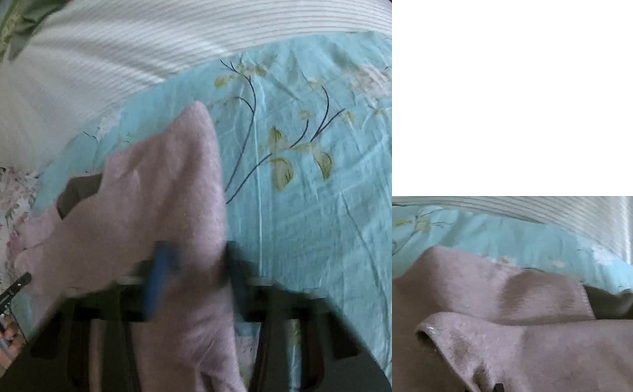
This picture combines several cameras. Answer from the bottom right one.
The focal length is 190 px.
(1) How far are the collar seen at 613,307 and the pale pink sweater seen at 582,360 from each other? Report lengths in centimeters. Roughly is fine. Spell it out.
Solution: Eleven centimetres.
(2) The collar seen at 613,307 is how far from the camera? Report lengths in centimeters. Roughly is fine. Spell it out.
Solution: Twenty-four centimetres.
(3) I want to know how far the surface at 447,282 is from the surface at 608,310. Report lengths in centimeters. Roughly is fine. Spell it out.
Solution: Twenty centimetres.
(4) So how far away from us is the surface at 447,282 in this picture? Report lengths in centimeters. Roughly is fine. Spell it out.
Solution: Sixteen centimetres.
(5) Which sits further from the lens, the surface at 612,371 or the surface at 531,288?
Solution: The surface at 531,288.
